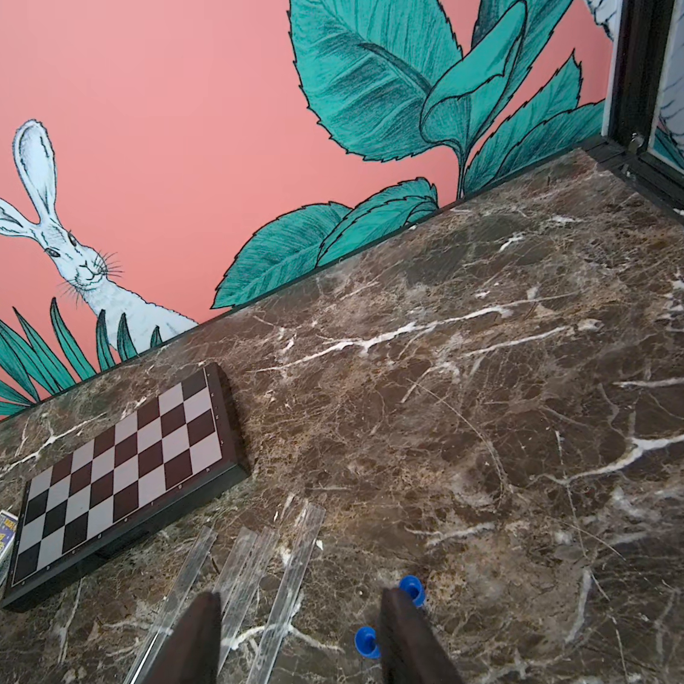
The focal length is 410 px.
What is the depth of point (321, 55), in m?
0.42
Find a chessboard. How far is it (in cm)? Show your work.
Pixel: (164, 460)
Endpoints: (12, 551), (233, 416)
Size in pixels = √((233 - 12)² + (551 - 416)²) = 259 px
Physical size ≈ 28.4 cm
Distance from the camera = focal length × physical size / size in pixels = 410 × 28.4 / 259 = 45.0 cm
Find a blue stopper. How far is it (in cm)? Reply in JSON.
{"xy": [362, 646], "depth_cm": 26.3}
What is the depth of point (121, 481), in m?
0.43
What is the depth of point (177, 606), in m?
0.35
